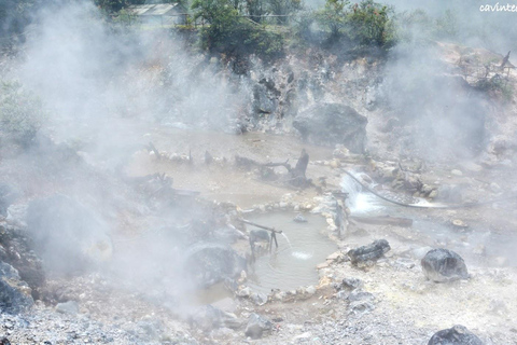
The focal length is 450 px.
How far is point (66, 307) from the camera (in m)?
6.529
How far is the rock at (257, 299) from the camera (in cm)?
804.7
